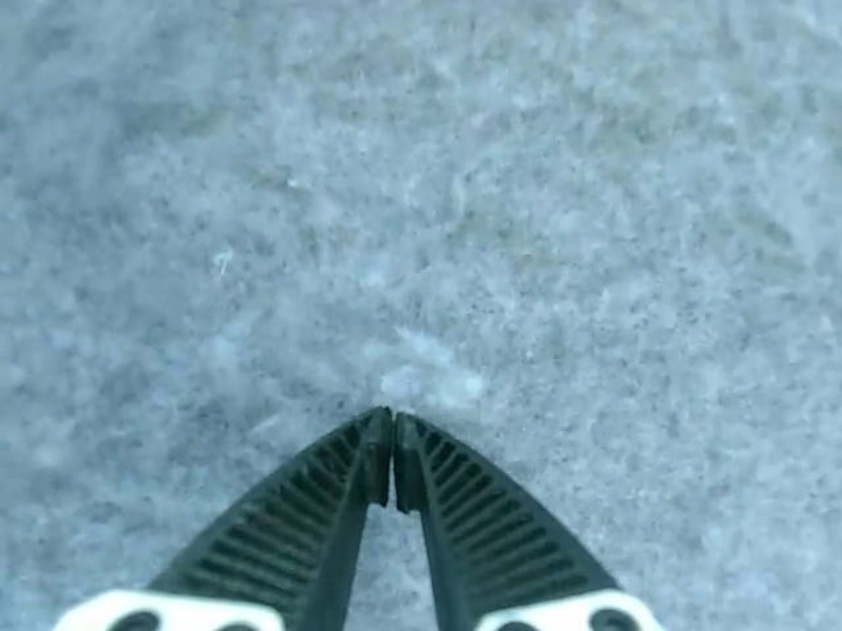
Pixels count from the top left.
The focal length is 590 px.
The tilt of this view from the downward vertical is 8°.
